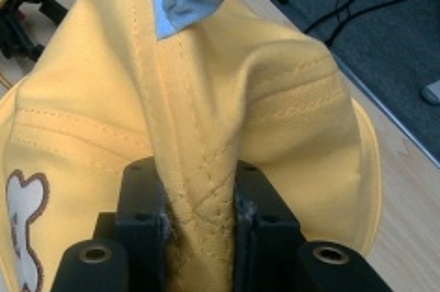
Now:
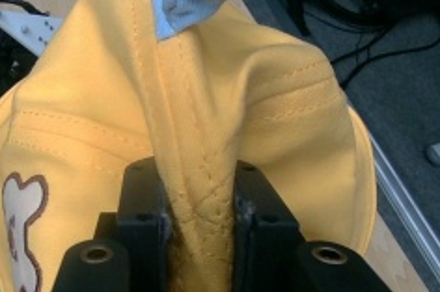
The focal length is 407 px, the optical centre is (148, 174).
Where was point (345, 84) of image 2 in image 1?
[330, 42]
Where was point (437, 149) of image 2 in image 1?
[432, 89]
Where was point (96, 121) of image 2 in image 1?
moved
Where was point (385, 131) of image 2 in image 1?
[377, 80]
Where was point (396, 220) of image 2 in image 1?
hidden
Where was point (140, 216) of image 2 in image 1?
on the gripper
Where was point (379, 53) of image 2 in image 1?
[358, 9]
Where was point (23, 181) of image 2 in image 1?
moved
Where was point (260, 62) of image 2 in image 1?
moved
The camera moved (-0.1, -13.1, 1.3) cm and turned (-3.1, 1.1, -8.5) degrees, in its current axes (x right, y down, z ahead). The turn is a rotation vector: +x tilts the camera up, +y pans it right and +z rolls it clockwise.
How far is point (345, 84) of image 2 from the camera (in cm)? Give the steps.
In image 1: (330, 42)
Lens distortion: small
With the camera's turn undone = (330, 42) rotated by (3.1, -1.1, 8.5) degrees = (343, 47)
Shift in y = 47 - 84 = -37 px
Pixels from centre = 47 - 174 = -127 px
Depth = (focal length * move down - pixels from centre * move ahead) / shift = (407 * (-13.1) - (-127) * 1.3) / (-37) = (-5331.7 - (-165.1)) / (-37) = -5166.6 / (-37) = 139.6 cm
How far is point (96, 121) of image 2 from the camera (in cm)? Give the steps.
In image 1: it moved, so can't triangulate
Depth by eye: about 11.5 cm
